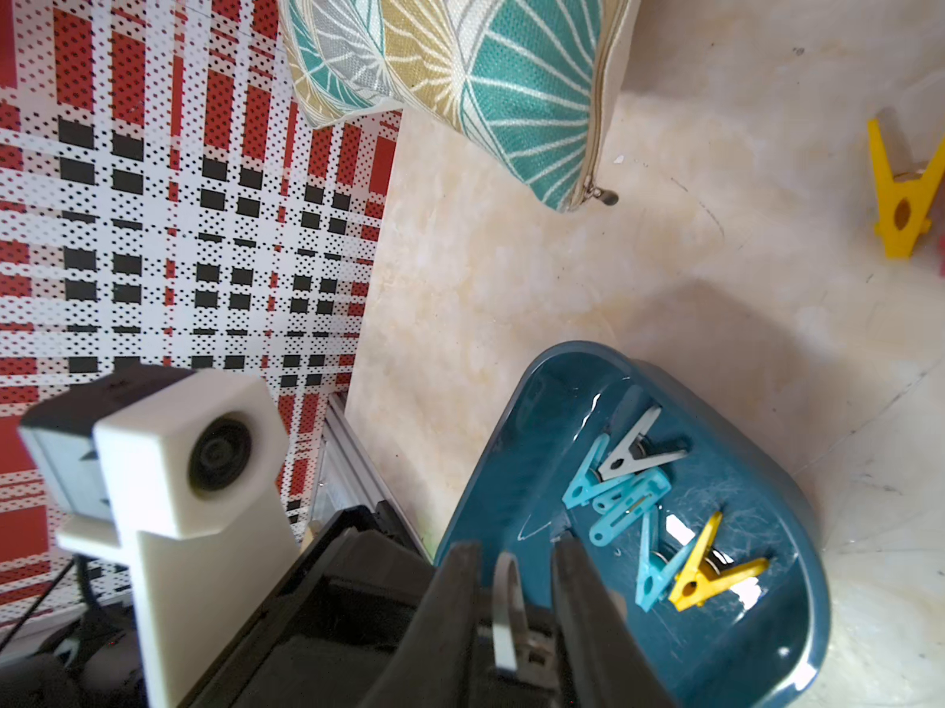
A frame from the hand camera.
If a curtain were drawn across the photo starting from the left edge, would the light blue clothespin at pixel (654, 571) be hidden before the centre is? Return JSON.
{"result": "no"}
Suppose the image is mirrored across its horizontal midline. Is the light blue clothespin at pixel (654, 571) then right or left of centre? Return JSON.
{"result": "right"}
